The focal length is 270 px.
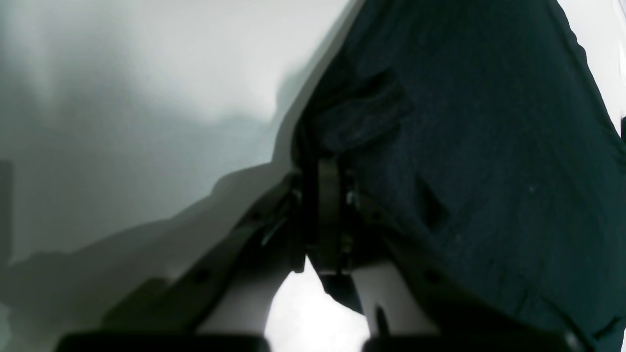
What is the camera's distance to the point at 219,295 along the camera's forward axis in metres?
0.058

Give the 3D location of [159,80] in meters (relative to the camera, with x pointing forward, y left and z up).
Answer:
(0.108, 0.065, 0.040)

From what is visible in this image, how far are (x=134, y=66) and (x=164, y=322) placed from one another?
0.322 ft

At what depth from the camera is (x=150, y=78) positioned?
0.348 feet

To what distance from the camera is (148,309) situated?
5.5 cm

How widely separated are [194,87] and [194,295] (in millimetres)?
89

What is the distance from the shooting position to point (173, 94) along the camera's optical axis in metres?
0.110

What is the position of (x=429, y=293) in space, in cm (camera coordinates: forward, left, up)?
(5.8, -2.4, -2.5)

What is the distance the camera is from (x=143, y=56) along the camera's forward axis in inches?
4.09

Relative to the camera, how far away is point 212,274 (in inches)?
2.51

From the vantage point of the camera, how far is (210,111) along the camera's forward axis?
0.386 ft

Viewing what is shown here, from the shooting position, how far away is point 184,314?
0.176ft
